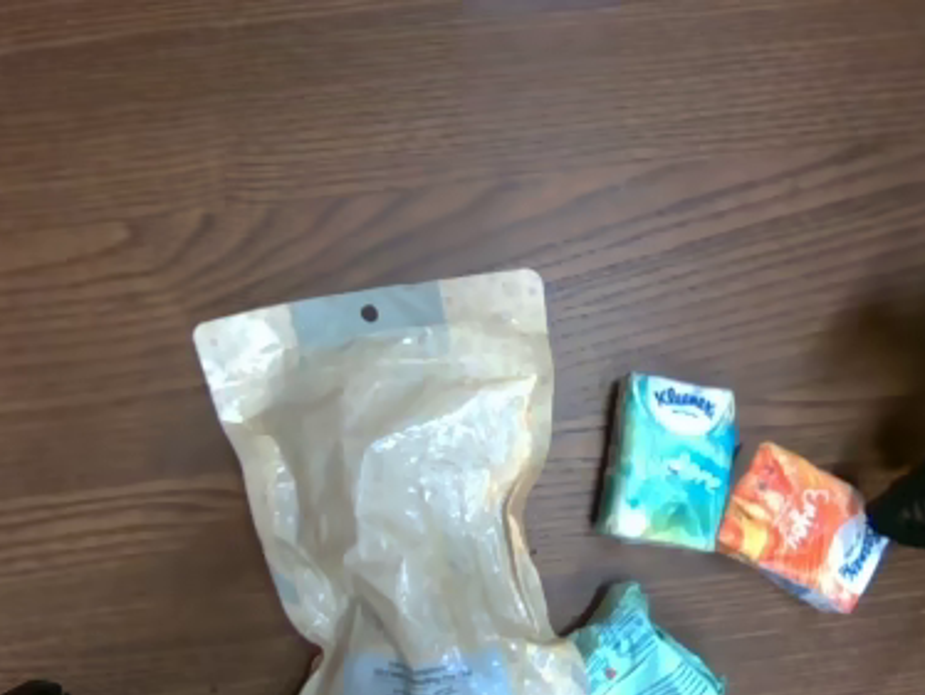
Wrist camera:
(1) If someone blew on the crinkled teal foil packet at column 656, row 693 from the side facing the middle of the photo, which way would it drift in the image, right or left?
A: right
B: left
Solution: A: right
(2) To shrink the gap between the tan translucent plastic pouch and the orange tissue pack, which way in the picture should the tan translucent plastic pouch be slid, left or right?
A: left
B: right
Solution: B: right
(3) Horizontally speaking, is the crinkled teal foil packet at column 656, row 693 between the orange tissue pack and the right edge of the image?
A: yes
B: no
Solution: B: no
